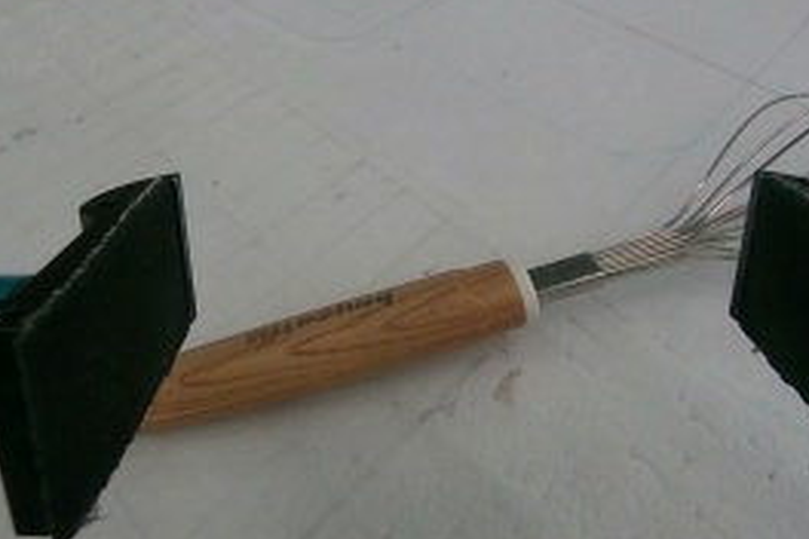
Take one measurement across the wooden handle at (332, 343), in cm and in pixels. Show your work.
True size ≈ 1.8 cm
Edge pixels: (322, 310), (344, 380)
Apparent size = √((344 − 322)² + (380 − 310)²) = 73 px
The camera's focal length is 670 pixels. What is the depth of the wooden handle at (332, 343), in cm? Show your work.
Distance from the camera = focal length × true size / apparent size = 670 × 1.8 / 73 = 16.5 cm
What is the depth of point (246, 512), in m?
0.153
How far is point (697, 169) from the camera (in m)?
0.223
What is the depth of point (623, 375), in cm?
17.3
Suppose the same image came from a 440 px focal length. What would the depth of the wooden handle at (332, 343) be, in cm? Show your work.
Distance from the camera = focal length × true size / apparent size = 440 × 1.8 / 73 = 10.8 cm
